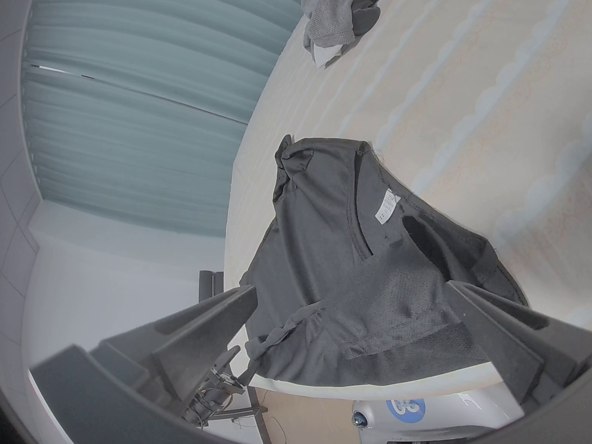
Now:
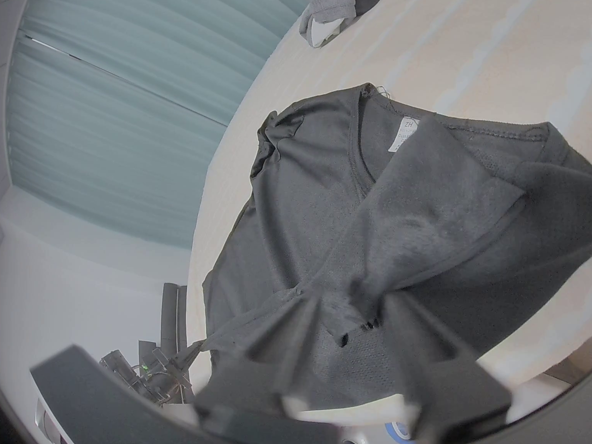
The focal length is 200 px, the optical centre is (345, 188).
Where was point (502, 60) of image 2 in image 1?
[476, 148]
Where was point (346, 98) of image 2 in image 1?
[344, 153]
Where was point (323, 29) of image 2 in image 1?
[324, 52]
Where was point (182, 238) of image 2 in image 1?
[213, 228]
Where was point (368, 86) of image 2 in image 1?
[362, 144]
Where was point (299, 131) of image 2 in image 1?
[310, 166]
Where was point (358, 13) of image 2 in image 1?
[357, 35]
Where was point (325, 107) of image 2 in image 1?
[328, 153]
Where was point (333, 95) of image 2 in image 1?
[334, 144]
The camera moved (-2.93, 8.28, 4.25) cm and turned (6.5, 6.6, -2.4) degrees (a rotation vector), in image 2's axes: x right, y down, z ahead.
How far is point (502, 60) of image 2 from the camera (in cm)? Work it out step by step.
Same point in image 1: (476, 148)
Lens distortion: too large to triangulate
Depth ≈ 10.8 cm
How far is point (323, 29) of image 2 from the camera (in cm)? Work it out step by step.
Same point in image 1: (324, 52)
Lens distortion: too large to triangulate
Depth ≈ 33.0 cm
